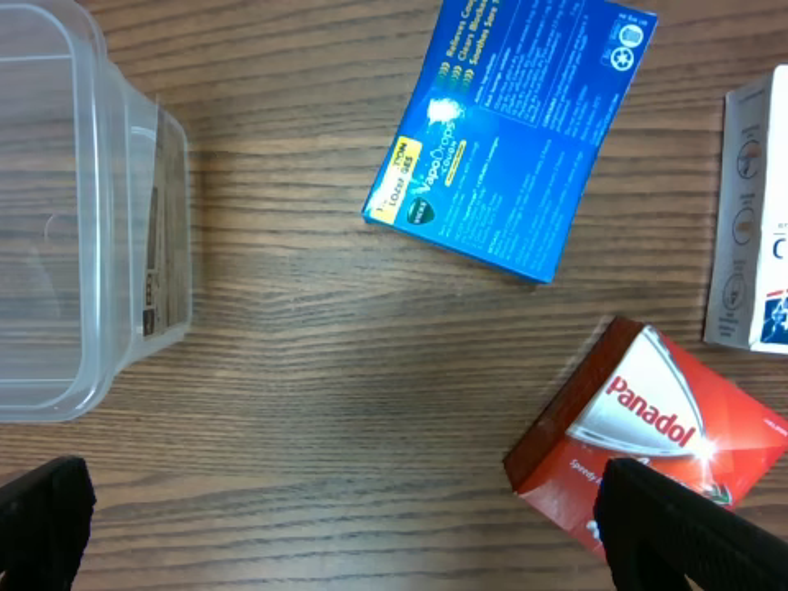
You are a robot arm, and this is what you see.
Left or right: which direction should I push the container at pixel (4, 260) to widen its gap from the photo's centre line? left
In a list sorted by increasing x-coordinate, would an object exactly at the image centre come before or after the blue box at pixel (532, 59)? before
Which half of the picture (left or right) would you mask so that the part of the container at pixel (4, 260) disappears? left
